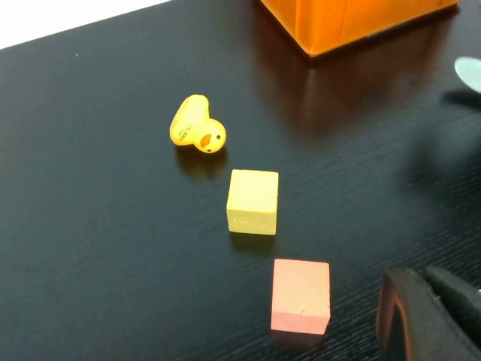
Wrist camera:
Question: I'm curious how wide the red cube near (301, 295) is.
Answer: Edge to edge, the red cube near (301, 295) spans 3.7 centimetres.

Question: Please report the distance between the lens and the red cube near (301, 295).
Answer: The camera is separated from the red cube near (301, 295) by 29.9 centimetres.

